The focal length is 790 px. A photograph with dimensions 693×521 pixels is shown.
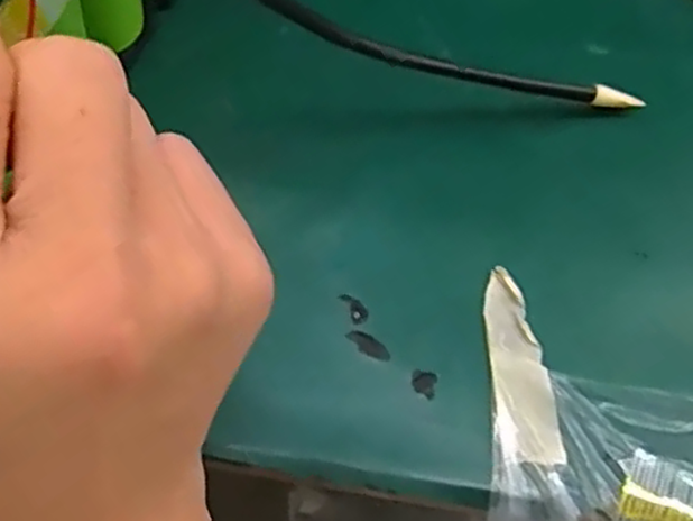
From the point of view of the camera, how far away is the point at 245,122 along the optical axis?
10.85 inches

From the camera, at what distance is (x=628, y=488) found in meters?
0.23

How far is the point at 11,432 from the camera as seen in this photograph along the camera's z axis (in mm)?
122

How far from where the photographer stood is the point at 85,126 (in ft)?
0.41

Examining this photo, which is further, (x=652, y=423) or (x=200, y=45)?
(x=200, y=45)

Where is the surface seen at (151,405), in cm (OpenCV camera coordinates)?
(-3.6, 2.7, 14.4)

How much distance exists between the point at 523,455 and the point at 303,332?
0.07 m

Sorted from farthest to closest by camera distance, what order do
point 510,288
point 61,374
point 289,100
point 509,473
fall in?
point 289,100 → point 510,288 → point 509,473 → point 61,374

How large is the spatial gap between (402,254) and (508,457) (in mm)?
69

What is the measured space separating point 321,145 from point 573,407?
0.12 m

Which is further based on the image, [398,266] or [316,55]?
[316,55]

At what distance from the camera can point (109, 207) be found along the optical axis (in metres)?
0.12

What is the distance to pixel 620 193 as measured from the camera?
0.943ft

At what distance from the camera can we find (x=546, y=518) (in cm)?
23.3

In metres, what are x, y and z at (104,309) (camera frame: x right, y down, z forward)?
(-0.038, 0.008, 0.120)

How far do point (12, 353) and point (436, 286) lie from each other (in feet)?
0.53

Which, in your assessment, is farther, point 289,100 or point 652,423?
point 289,100

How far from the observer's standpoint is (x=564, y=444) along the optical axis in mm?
239

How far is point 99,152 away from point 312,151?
0.16 metres

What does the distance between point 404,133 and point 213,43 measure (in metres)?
0.08

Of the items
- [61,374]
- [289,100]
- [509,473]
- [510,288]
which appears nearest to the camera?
[61,374]

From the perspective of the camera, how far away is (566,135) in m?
0.29

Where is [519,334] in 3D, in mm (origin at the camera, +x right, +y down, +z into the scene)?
(52, 22, 251)
